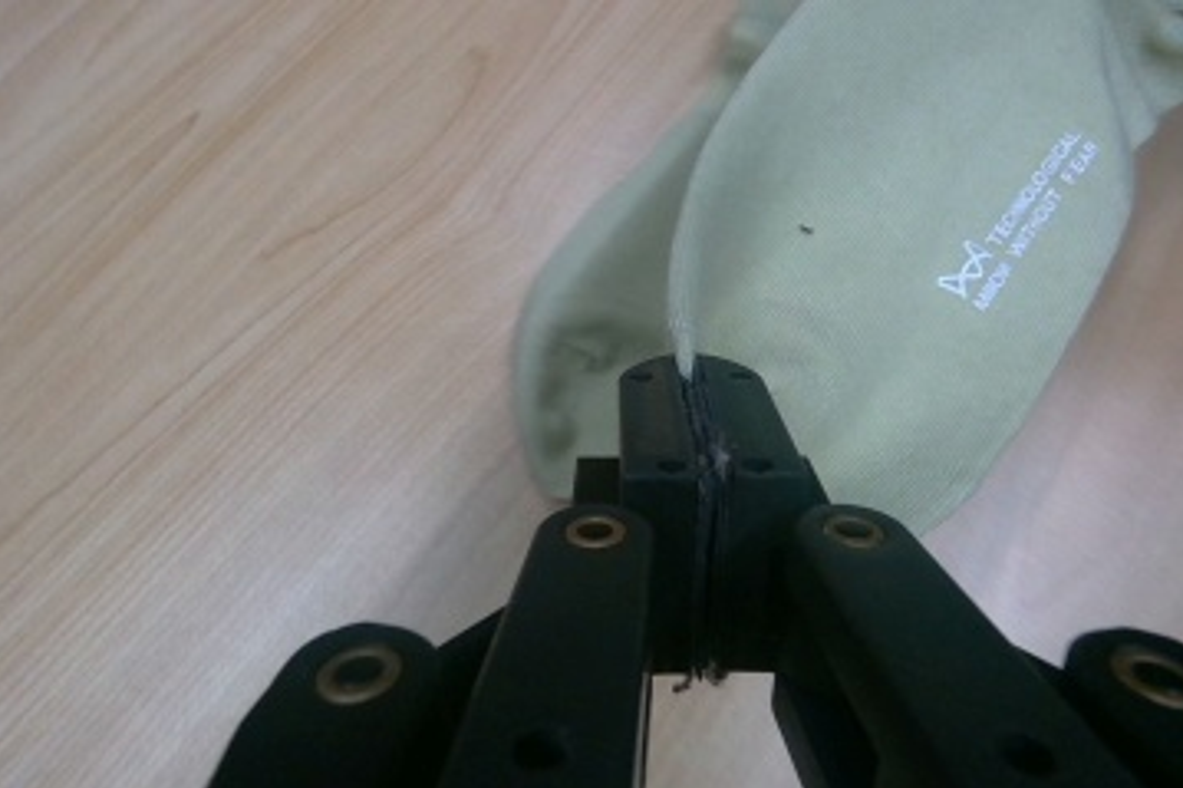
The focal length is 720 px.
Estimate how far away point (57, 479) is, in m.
0.19
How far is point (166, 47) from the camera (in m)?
0.24
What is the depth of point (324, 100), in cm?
23.3
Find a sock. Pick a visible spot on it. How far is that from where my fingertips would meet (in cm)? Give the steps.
Where the fingertips would meet: pixel (677, 443), depth ≈ 11.4 cm
Sock: pixel (904, 212), depth ≈ 11.9 cm
Ahead = object depth − fingertip depth = 11.9 − 11.4 = 0.5 cm
Right of the fingertips ≈ 3.8 cm
Down from the fingertips ≈ -3.8 cm
Distance = √(ahead² + right² + down²) = √(0.5² + 3.8² + (-3.8)²) = 5.4 cm
